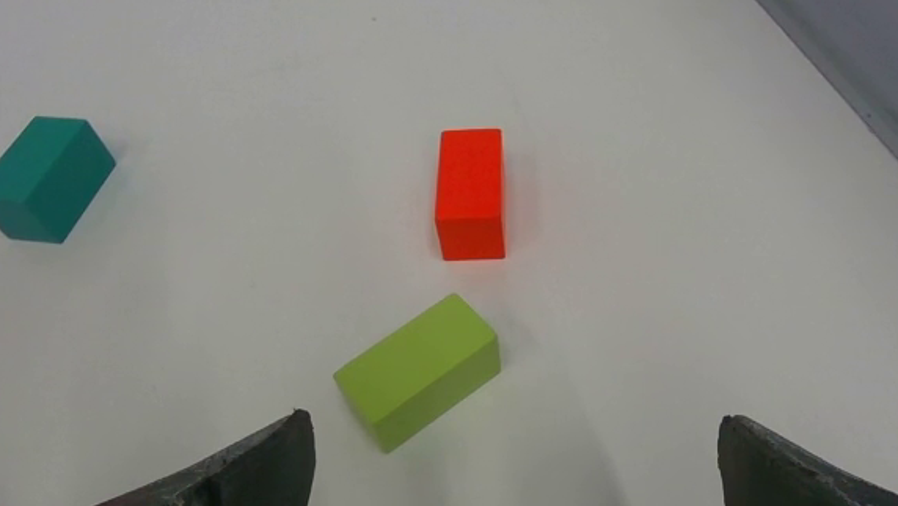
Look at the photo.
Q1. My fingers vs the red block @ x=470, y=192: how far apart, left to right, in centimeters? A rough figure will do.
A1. It comes to 2 cm left.

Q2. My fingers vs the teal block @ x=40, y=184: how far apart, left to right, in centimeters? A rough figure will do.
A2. It comes to 19 cm left.

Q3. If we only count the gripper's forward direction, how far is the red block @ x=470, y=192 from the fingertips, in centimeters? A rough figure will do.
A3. Roughly 13 cm.

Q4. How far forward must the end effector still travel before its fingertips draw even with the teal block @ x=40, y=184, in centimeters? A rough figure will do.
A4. The teal block @ x=40, y=184: 14 cm.

